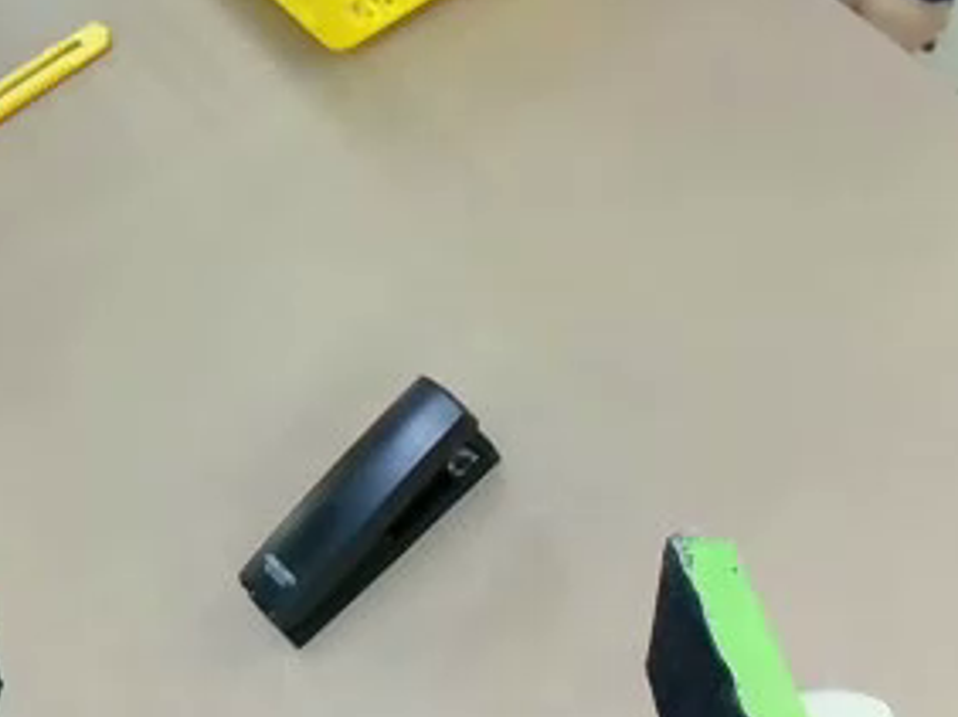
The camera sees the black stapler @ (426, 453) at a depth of 47.3 centimeters.
